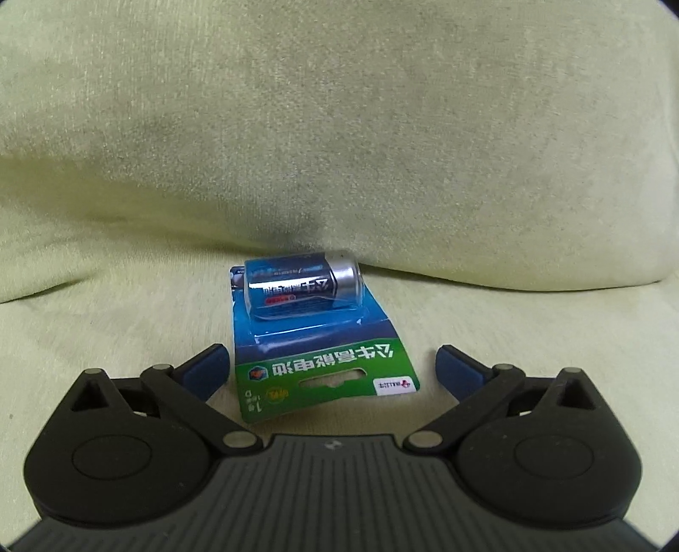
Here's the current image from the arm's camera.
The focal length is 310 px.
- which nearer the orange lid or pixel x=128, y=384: no orange lid visible
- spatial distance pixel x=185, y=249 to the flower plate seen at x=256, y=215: not in frame
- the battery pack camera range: 13.5 cm
